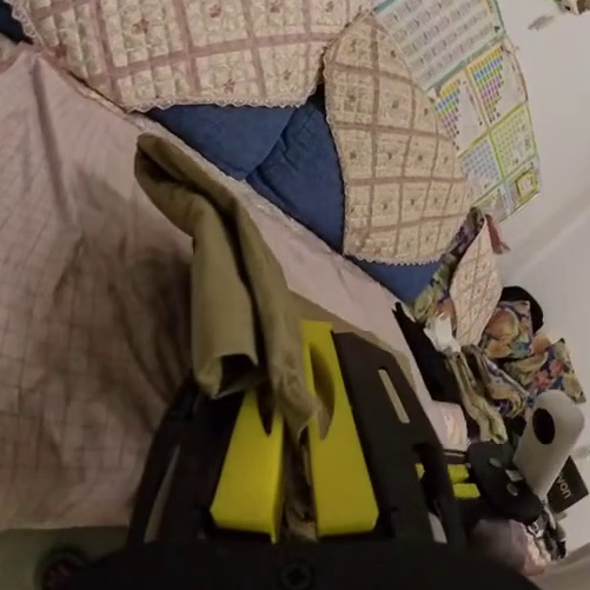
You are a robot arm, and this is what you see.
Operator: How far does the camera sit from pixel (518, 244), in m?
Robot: around 5.07 m
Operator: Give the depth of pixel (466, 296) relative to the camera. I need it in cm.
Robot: around 371 cm
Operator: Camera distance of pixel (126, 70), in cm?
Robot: around 109 cm
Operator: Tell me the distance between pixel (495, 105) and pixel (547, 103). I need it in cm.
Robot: around 94 cm
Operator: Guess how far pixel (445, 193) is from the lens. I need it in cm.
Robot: around 263 cm
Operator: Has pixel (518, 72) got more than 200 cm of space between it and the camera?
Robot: yep
